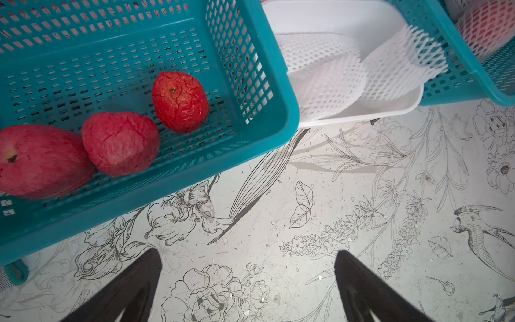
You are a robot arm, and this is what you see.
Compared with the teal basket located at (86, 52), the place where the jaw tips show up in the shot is lower.
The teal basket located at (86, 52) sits 33.0 centimeters from the gripper's fingertips.
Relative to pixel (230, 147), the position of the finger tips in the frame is lower.
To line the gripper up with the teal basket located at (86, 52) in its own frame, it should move 22.4 centimeters left and 9.7 centimeters up.
